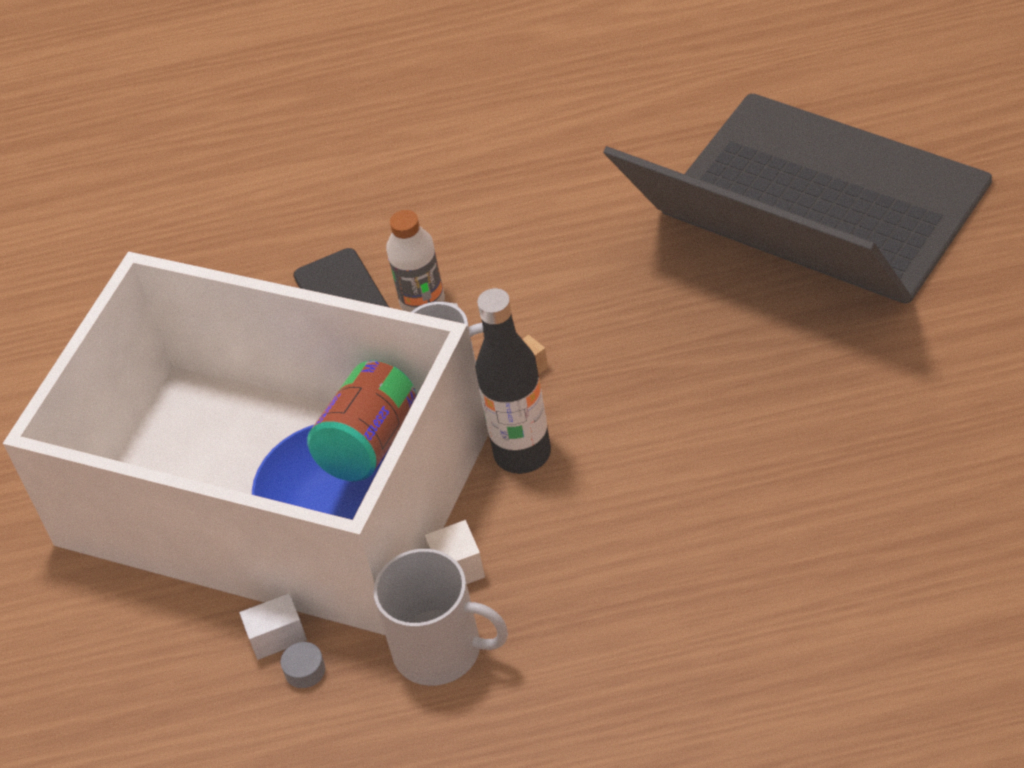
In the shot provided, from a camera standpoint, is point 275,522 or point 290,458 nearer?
point 275,522

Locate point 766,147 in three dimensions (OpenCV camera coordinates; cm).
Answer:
(28.8, -26.7, 235.8)

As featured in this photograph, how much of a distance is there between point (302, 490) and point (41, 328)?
0.41m

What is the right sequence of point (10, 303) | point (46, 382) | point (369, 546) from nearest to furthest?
point (369, 546)
point (46, 382)
point (10, 303)

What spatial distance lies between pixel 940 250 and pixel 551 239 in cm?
42.5

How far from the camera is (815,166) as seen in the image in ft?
7.64

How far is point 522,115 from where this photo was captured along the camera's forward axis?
245.8 cm

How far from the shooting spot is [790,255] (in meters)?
2.23

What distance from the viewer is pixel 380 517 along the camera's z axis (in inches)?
75.63

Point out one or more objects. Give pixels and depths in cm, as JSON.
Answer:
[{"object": "block", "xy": [273, 626], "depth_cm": 199.0}, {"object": "laptop", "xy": [820, 188], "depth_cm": 230.5}]

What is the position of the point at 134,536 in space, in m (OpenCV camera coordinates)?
(-0.371, 0.150, 2.050)

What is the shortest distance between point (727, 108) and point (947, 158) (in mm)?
267

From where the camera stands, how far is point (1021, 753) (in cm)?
185.1

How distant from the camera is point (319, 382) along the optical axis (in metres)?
2.18

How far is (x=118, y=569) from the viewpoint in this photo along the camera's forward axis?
2.10 m

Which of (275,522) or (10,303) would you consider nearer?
(275,522)

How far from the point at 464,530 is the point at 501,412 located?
4.77 inches

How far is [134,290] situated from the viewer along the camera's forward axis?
2153mm
